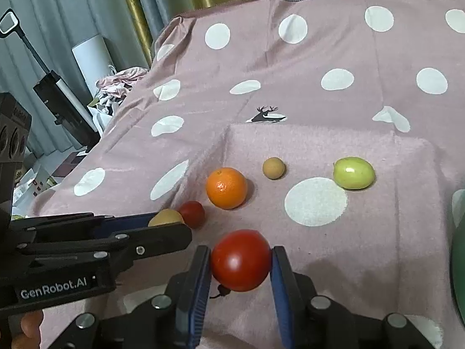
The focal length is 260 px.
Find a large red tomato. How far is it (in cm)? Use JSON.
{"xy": [241, 265], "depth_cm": 10.4}
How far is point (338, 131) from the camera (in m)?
0.301
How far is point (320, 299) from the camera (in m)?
0.078
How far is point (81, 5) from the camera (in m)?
0.864
